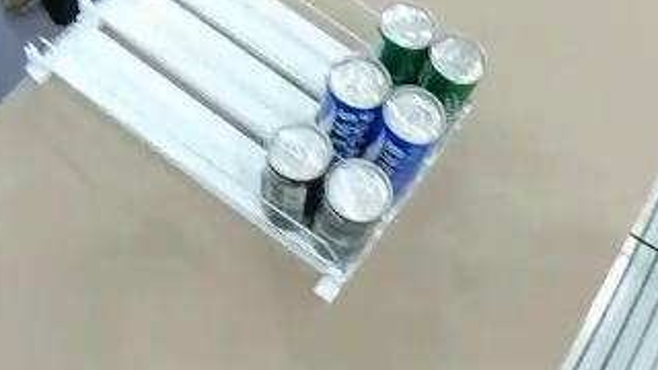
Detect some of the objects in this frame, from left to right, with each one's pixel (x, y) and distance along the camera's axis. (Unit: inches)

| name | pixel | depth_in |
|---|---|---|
| silver soda can | [299, 157] | 22.6 |
| blue soda can | [356, 89] | 23.1 |
| silver soda can | [358, 194] | 22.6 |
| green soda can | [406, 29] | 24.4 |
| blue soda can | [412, 120] | 23.1 |
| green soda can | [453, 66] | 24.2 |

